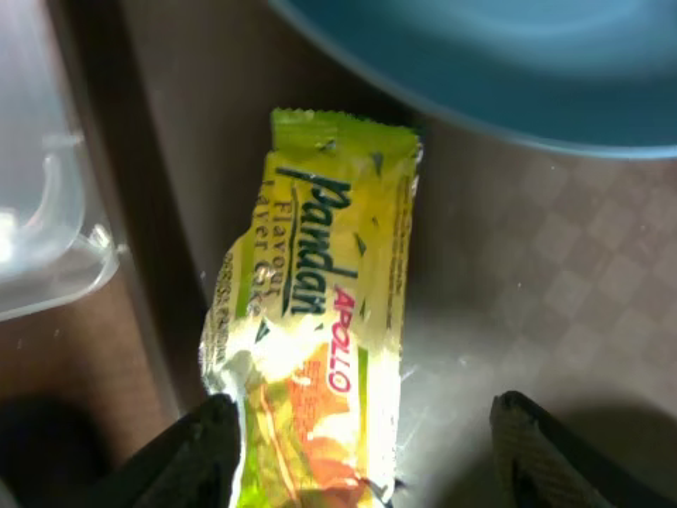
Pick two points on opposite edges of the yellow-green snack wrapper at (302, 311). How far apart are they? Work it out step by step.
Physical span ≈ 5.2 cm
Edge pixels: (212, 304), (402, 319)
Apparent span = √((402 - 212)² + (319 - 304)²) = 191 px
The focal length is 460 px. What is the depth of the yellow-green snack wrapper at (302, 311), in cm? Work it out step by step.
Depth = focal length × physical span / apparent span = 460 × 5.2 / 191 = 12.5 cm
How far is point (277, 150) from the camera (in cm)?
12.9
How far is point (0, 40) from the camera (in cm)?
12.8
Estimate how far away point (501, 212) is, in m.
0.139
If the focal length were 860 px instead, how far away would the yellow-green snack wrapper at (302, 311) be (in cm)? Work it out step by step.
Depth = focal length × physical span / apparent span = 860 × 5.2 / 191 = 23.4 cm
